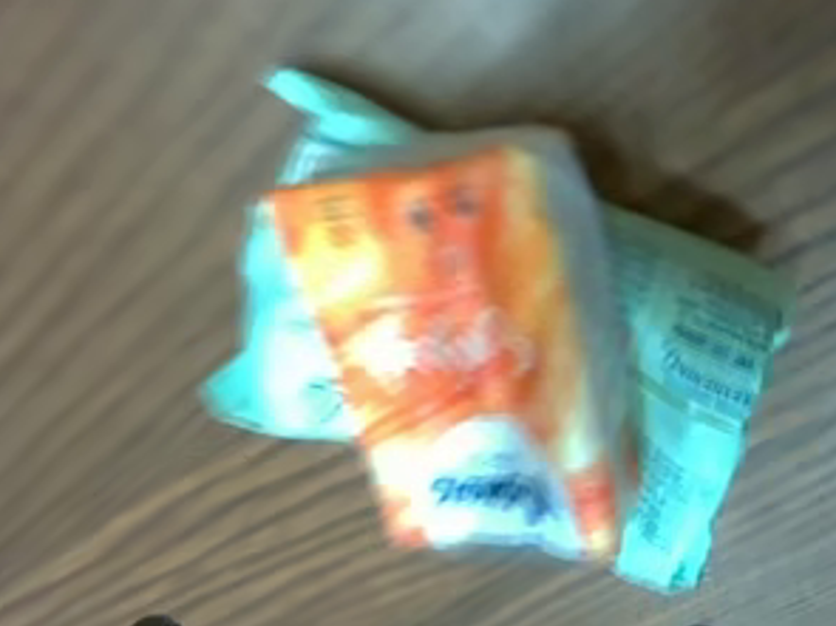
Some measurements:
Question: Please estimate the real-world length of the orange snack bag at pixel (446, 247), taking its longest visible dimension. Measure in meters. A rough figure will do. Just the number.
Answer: 0.08

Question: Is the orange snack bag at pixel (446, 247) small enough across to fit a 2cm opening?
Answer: No

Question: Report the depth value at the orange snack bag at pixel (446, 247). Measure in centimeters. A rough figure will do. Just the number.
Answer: 15

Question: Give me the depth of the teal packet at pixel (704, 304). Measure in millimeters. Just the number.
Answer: 165

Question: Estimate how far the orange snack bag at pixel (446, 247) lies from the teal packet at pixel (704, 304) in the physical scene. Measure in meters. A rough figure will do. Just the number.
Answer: 0.05

